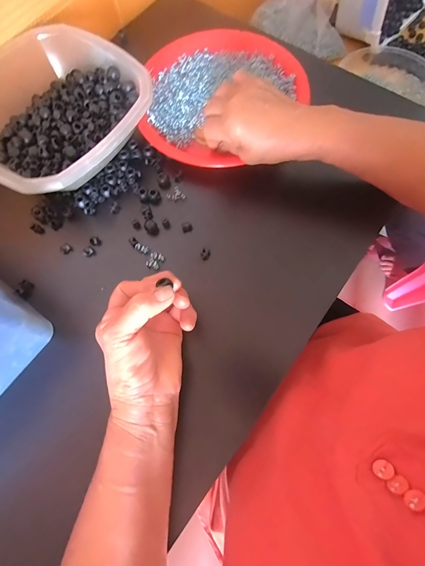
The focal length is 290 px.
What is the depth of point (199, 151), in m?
0.379
